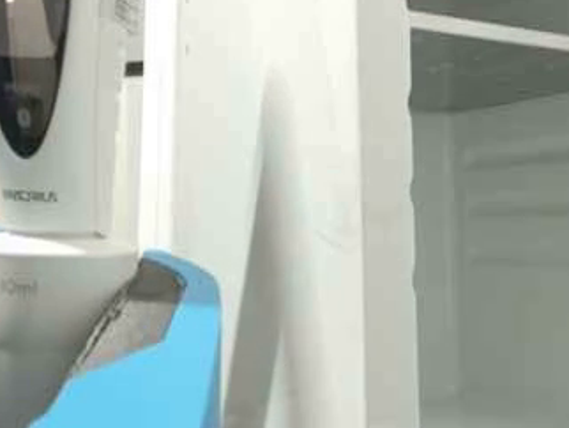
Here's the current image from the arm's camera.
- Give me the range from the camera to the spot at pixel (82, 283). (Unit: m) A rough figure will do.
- Estimated at 0.12 m.
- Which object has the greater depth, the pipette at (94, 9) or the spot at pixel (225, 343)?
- That's the spot at pixel (225, 343).
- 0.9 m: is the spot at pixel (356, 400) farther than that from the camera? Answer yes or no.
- No.
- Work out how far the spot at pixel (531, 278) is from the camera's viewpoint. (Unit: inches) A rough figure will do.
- That's 27 in.
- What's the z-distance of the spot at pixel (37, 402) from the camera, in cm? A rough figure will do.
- Around 12 cm.
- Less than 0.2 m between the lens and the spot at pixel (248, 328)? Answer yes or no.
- No.
